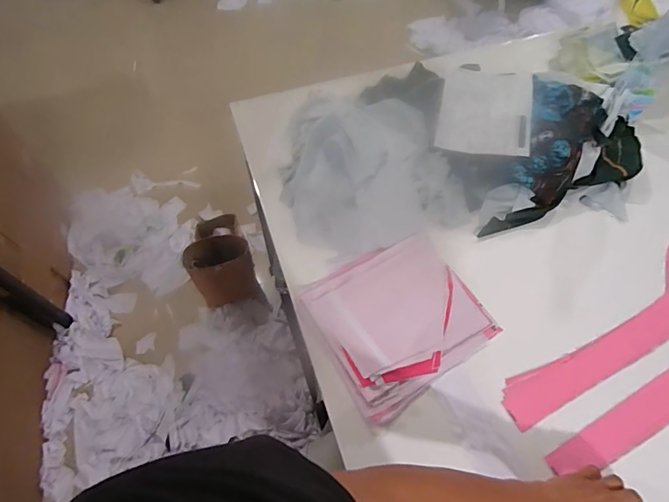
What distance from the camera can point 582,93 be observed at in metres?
0.855

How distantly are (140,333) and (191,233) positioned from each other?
45.0 cm

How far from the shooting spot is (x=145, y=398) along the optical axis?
1.449 metres

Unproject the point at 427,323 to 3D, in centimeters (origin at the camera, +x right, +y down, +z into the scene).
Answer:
(16.1, 12.4, 70.3)

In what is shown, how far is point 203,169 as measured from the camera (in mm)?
2021

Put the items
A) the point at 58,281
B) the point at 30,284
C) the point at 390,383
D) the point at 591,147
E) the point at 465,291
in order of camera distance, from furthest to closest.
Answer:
the point at 58,281
the point at 30,284
the point at 591,147
the point at 465,291
the point at 390,383

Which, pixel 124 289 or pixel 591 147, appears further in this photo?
pixel 124 289

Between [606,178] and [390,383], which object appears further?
[606,178]

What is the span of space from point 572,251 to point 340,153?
462mm

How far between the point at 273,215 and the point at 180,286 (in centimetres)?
101.2

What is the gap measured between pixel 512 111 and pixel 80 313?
1.621 m

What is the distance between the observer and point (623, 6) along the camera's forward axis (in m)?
0.999

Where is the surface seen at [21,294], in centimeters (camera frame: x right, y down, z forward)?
(-111.4, 15.3, 147.3)

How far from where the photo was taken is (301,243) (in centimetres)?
81.7

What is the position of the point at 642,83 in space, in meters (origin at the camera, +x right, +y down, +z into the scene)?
(0.677, -0.367, 0.884)

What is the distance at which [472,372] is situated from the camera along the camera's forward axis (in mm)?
676

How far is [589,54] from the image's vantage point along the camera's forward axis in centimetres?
98.6

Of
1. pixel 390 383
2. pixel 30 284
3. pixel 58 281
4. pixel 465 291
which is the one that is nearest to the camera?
pixel 390 383

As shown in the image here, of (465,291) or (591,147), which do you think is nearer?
(465,291)

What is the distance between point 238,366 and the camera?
4.981ft

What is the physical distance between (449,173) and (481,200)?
88mm

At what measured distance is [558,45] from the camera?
113.5 cm

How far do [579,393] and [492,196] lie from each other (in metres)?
0.390
